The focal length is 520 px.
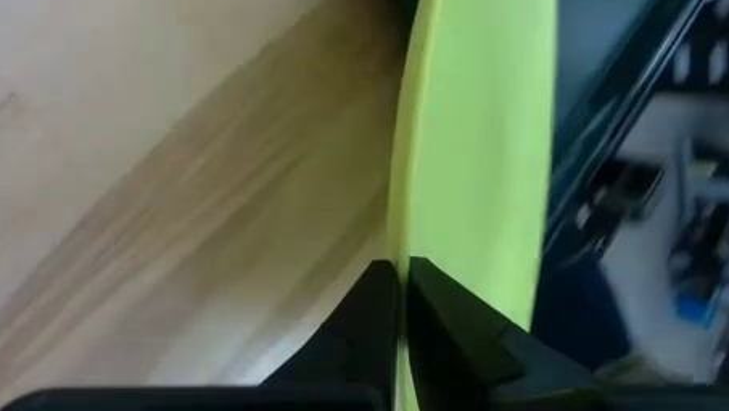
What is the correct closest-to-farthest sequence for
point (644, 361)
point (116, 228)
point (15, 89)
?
point (15, 89)
point (116, 228)
point (644, 361)

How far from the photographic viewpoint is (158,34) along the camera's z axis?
0.170 m

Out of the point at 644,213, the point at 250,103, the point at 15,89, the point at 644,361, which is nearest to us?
the point at 15,89

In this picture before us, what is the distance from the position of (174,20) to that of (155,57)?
0.047 ft

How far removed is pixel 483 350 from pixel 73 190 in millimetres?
147

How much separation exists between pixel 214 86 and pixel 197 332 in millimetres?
98

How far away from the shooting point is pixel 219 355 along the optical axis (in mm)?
220

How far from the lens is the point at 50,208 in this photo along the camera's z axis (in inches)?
6.31

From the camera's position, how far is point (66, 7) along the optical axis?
150 mm

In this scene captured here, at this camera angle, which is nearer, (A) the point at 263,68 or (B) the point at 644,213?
(A) the point at 263,68

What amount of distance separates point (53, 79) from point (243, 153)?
0.071 m

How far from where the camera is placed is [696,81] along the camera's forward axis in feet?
2.473

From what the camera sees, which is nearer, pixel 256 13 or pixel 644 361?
pixel 256 13

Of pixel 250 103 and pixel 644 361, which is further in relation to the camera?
pixel 644 361

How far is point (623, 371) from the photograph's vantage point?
768 mm

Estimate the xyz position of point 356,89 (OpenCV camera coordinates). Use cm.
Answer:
(-0.4, -5.3, 23.5)

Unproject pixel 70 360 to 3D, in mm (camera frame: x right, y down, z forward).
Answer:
(-102, 53, 177)

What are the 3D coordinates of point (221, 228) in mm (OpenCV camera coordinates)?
(-57, 9, 205)

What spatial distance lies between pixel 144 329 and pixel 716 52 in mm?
805

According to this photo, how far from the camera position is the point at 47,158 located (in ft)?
0.511

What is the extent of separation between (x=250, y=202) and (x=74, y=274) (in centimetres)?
6.9

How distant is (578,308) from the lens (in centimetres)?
79.9

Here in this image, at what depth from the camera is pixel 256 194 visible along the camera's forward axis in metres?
0.212
